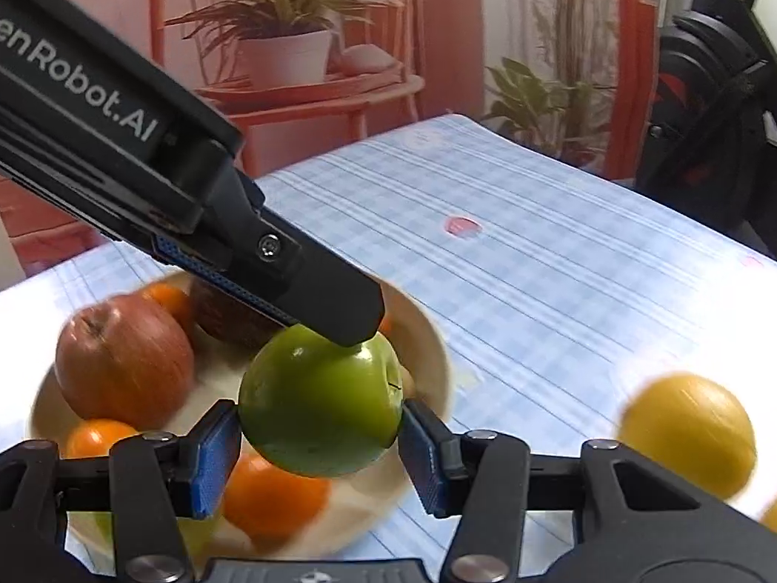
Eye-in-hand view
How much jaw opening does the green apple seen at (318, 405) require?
3.7 centimeters.
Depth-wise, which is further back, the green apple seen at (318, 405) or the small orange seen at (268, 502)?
The small orange.
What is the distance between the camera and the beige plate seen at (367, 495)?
20.7 centimeters.
